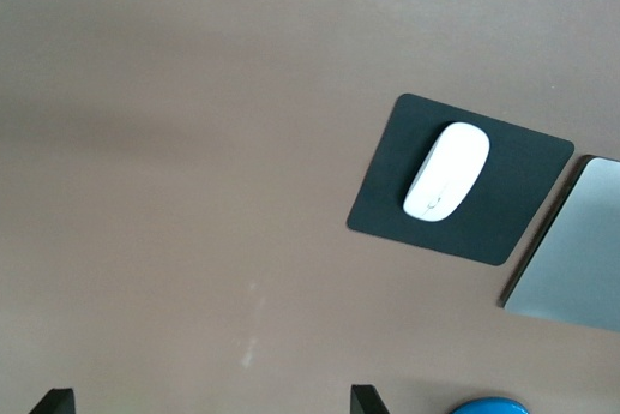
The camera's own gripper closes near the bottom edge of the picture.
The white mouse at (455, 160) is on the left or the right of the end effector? Right, as far as I can tell.
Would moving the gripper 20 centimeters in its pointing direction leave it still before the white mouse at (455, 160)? Yep.
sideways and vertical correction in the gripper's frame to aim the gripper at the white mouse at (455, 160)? It's 22.4 centimeters right and 9.5 centimeters up in the gripper's frame.
